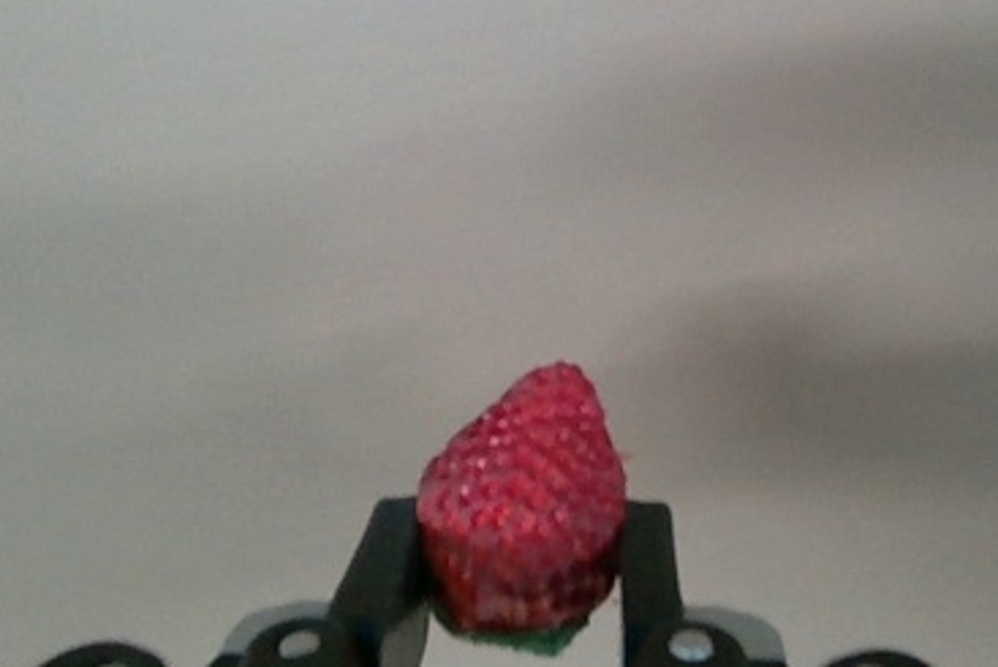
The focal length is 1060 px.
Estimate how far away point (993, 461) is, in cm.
23.4
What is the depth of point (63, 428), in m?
0.263
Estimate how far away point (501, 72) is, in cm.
22.9
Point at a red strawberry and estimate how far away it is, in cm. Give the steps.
Location: (520, 505)
Opposite edges: (497, 403), (553, 628)
Apparent size = √((553 - 497)² + (628 - 403)²) = 232 px
Real size ≈ 3.1 cm
Distance = focal length × real size / apparent size = 1060 × 3.1 / 232 = 14.2 cm
